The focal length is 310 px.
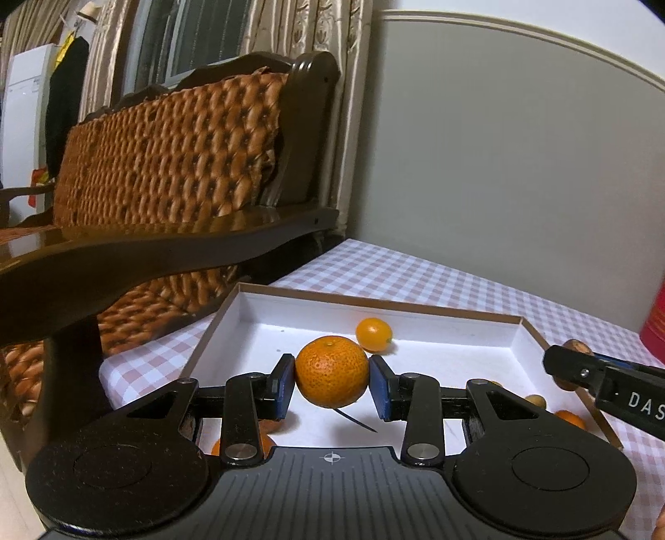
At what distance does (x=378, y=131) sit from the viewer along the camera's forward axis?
60.7 cm

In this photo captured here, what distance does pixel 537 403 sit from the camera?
21.2 centimetres

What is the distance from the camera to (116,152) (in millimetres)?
778

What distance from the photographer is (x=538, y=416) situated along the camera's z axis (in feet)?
0.218

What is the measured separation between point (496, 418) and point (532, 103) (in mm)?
632

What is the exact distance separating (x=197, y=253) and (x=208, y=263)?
0.025 meters

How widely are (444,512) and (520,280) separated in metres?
0.628

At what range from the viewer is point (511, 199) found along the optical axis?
51.6 centimetres

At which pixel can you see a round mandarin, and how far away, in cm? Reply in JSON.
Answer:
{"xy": [328, 365], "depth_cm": 13.4}

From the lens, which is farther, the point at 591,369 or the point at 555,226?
the point at 555,226

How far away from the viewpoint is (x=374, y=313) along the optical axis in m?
0.314

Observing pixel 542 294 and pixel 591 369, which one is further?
pixel 542 294

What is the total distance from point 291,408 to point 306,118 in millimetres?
513

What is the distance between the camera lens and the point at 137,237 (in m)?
0.257

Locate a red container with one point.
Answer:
(654, 328)

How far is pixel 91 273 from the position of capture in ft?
0.695

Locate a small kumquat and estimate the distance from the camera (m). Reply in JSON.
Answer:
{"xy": [374, 332], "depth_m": 0.291}

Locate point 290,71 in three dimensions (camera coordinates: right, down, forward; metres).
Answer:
(-0.078, -0.404, 0.480)

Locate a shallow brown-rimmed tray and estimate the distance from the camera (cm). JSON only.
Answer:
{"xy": [374, 302], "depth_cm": 31.3}

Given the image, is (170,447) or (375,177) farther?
(375,177)

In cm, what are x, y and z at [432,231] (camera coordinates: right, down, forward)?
(20.8, -11.4, 61.9)
